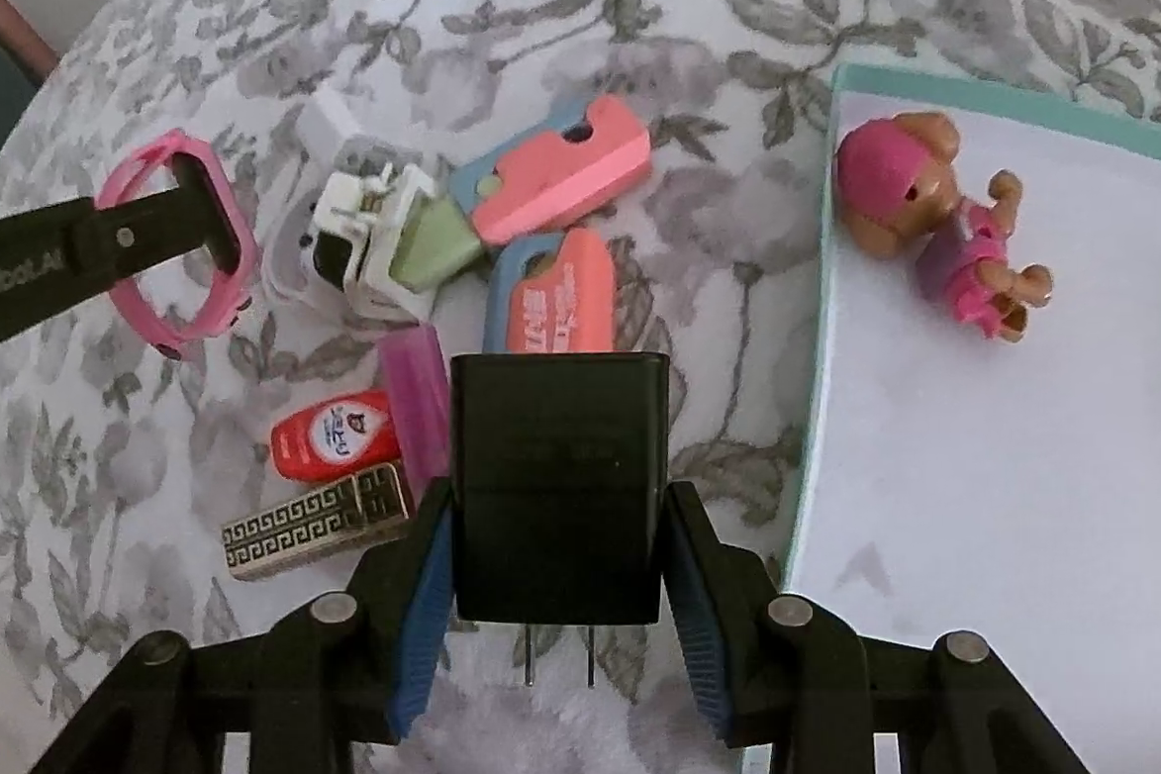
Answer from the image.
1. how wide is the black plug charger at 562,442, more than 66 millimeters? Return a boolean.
False
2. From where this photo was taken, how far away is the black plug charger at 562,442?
103 millimeters or so.
